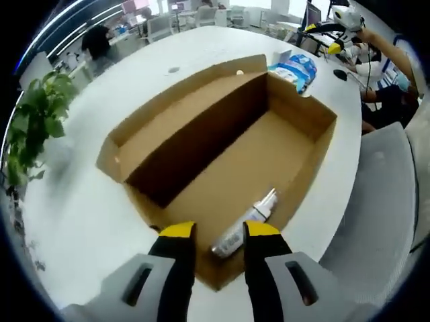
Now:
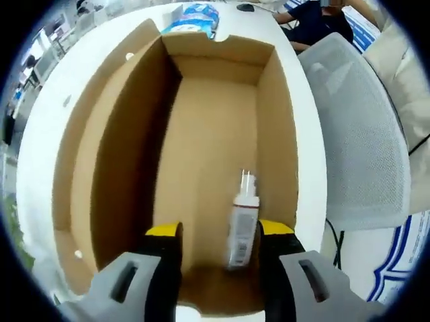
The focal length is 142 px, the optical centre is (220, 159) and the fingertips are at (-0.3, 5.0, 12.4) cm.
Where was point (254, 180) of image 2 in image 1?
[274, 201]
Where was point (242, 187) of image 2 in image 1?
[264, 199]
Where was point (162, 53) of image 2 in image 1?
[261, 85]
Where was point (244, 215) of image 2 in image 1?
[254, 217]
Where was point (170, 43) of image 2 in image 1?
[271, 81]
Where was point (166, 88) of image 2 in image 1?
[253, 112]
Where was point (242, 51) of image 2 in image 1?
[315, 111]
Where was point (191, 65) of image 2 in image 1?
[278, 104]
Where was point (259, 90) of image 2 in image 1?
[314, 147]
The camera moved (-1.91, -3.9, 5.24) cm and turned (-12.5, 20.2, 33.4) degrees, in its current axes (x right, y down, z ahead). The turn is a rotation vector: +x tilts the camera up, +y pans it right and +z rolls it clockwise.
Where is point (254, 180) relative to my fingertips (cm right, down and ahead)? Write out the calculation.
Same point in image 1: (274, 201)
Lens distortion: small
Without the rotation = (274, 201) rotated by (12.5, -20.2, -33.4) degrees = (228, 149)
Disparity in y = 149 - 180 = -31 px
Pixels from centre = 149 - 159 = -10 px
Depth = (focal length * move down - pixels from centre * move ahead) / disparity = (142 * (-3.9) - (-10) * 5.24) / (-31) = (-553.8 - (-52.4)) / (-31) = -501.4 / (-31) = 16.2 cm
Right of the camera: about 4.0 cm
Down from the camera: about 2.5 cm
From the fingertips = (right, down, depth) - fingertips = (4.0, 2.5, 16.2) - (-0.3, 5.0, 12.4) = (4.3, -2.5, 3.8) cm
Between the fingers? no
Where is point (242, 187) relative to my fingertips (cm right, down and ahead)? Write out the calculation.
Same point in image 1: (264, 199)
Lens distortion: small
Without the rotation = (264, 199) rotated by (12.5, -20.2, -33.4) degrees = (220, 153)
Disparity in y = 153 - 187 = -34 px
Pixels from centre = 153 - 159 = -6 px
Depth = (focal length * move down - pixels from centre * move ahead) / disparity = (142 * (-3.9) - (-6) * 5.24) / (-34) = (-553.8 - (-31.44)) / (-34) = -522.36 / (-34) = 15.4 cm
Right of the camera = (x - centre x) * depth / focal length = (242 - 220) * 15.4 / 142 = 2.4 cm
Down from the camera = (y - centre y) * depth / focal length = (187 - 159) * 15.4 / 142 = 3.0 cm
From the fingertips = (right, down, depth) - fingertips = (2.4, 3.0, 15.4) - (-0.3, 5.0, 12.4) = (2.7, -2.0, 3.0) cm
Between the fingers? no
